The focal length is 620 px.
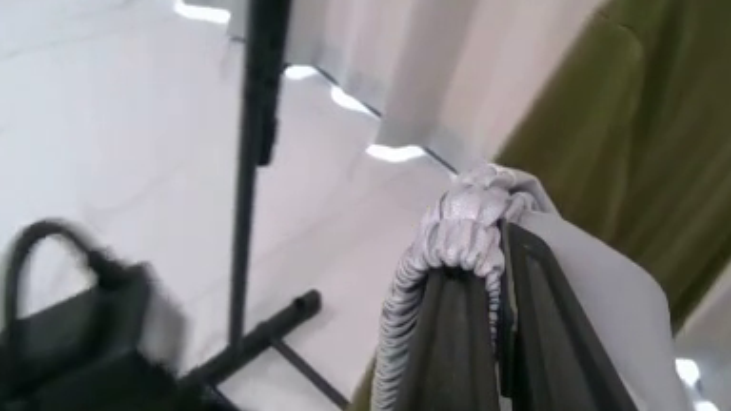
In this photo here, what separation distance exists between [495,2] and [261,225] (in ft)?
2.17

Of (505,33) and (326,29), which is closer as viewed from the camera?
(505,33)

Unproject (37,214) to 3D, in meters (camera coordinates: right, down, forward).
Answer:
(-0.612, 0.019, 1.235)

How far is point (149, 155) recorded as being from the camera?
139.8 centimetres

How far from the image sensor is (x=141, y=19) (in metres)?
1.74

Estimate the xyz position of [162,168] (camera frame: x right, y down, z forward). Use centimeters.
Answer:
(-42.4, -7.6, 137.8)

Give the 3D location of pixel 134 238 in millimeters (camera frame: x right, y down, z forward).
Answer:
(-437, 66, 1235)

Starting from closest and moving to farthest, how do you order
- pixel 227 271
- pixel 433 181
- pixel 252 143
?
1. pixel 252 143
2. pixel 227 271
3. pixel 433 181

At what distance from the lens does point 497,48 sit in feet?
4.26

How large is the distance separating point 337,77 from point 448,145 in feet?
1.20

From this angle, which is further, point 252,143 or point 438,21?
point 438,21

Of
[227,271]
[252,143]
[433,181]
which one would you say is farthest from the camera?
[433,181]

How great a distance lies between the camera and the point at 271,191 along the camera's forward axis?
1.40 m

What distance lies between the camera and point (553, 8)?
46.39 inches

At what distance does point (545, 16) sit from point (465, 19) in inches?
7.59

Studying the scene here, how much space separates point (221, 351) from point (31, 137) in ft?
2.16

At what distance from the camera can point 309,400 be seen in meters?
1.06

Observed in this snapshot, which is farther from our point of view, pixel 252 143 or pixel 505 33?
pixel 505 33

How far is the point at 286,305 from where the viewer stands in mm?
1192

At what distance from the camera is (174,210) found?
130.2cm

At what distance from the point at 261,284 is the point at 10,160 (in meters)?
0.56

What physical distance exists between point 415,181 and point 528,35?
44.6 centimetres

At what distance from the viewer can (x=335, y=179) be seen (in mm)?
1466
